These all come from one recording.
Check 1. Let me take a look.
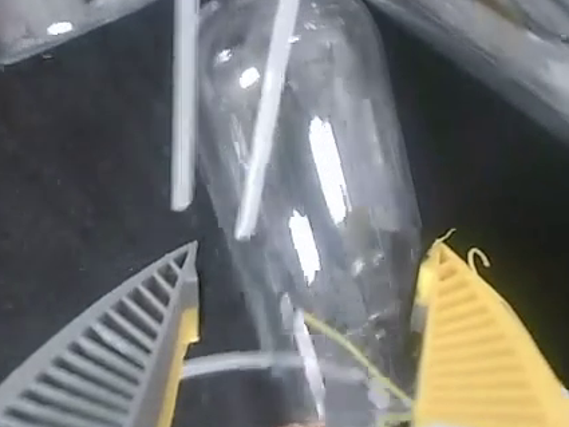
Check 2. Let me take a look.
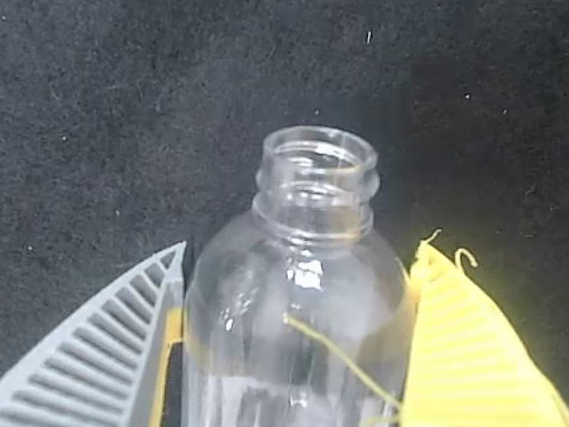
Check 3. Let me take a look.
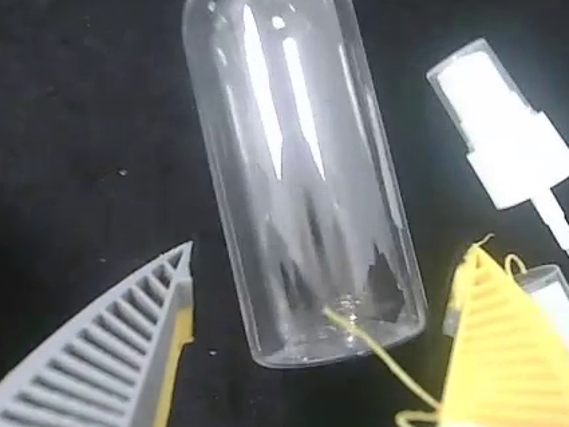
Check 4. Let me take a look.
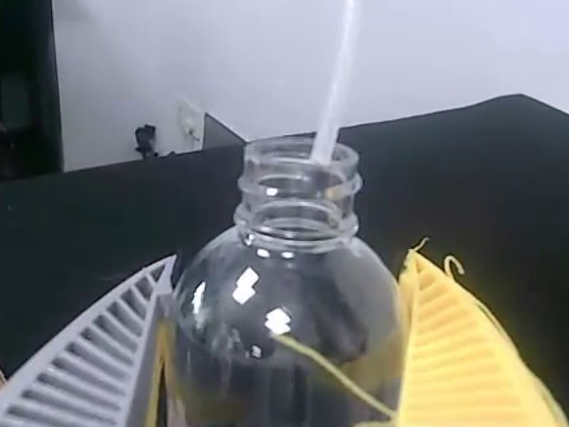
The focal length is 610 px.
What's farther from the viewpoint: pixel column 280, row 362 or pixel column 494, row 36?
pixel column 494, row 36
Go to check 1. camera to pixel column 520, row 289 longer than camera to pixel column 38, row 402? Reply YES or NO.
YES
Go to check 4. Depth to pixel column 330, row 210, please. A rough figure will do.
11 cm
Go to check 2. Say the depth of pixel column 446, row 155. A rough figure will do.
17 cm
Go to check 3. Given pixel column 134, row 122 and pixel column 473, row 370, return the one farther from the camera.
pixel column 134, row 122
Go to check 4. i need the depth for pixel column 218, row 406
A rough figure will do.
11 cm
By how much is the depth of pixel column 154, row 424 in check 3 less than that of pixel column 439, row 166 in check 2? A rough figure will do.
7 cm
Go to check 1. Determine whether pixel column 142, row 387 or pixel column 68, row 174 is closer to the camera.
pixel column 142, row 387
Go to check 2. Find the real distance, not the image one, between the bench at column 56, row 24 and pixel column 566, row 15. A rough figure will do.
13 cm
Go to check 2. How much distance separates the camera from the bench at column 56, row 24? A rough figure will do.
16 cm
